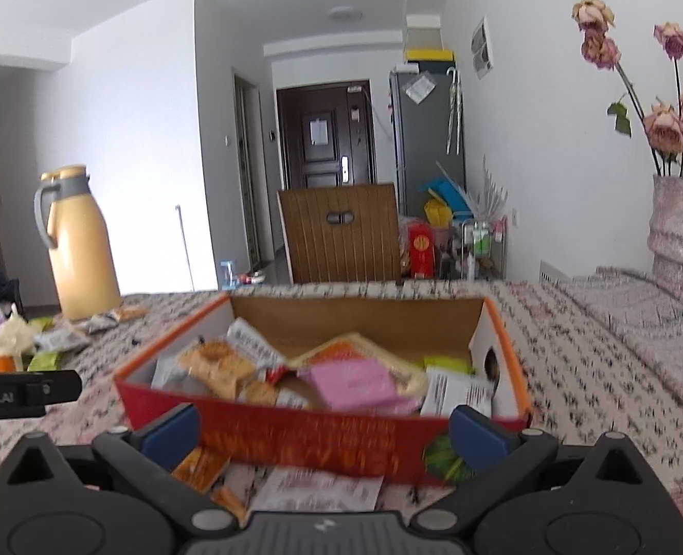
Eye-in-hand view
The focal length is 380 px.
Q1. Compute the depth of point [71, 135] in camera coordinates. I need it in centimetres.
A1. 256.6 centimetres

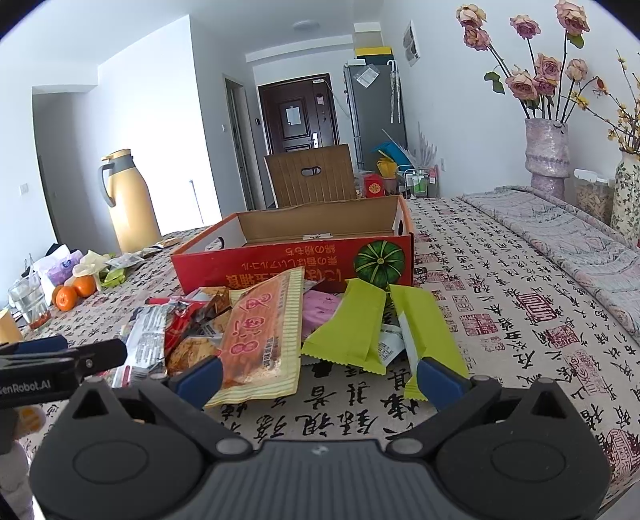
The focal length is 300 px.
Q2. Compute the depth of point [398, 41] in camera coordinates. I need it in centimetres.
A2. 199.7 centimetres

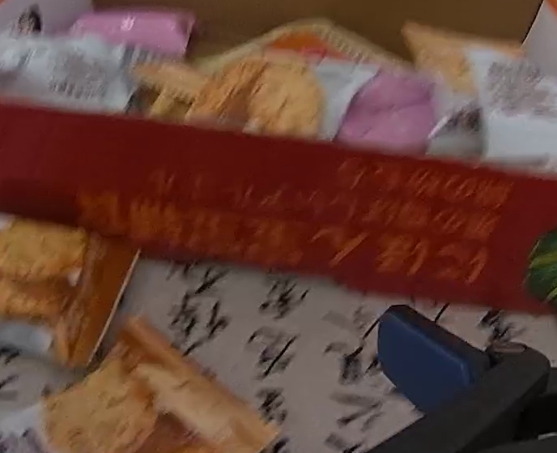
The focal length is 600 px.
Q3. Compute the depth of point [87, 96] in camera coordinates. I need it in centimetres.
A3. 23.0 centimetres

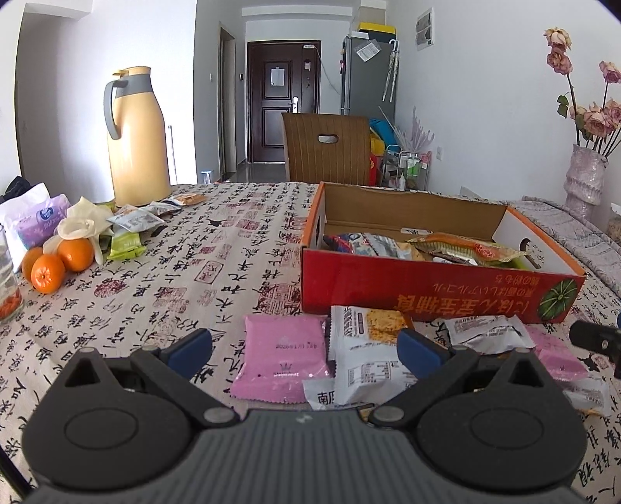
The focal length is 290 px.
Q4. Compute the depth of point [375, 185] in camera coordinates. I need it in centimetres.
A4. 192.8 centimetres

